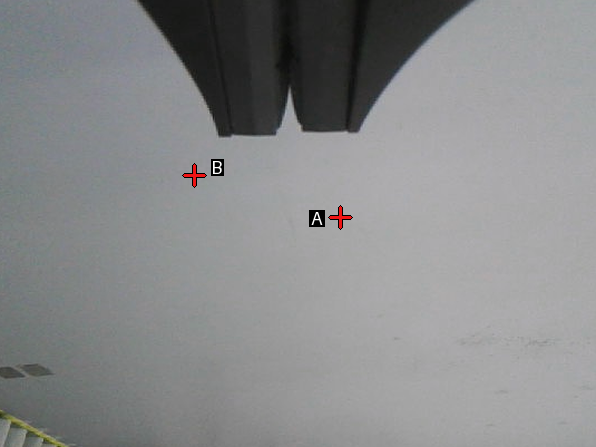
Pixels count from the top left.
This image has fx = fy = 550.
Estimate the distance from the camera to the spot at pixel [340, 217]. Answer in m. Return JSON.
{"estimate_m": 1.46}
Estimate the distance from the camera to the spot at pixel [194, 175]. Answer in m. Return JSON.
{"estimate_m": 1.34}
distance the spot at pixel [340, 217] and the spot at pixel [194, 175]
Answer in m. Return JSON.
{"estimate_m": 0.40}
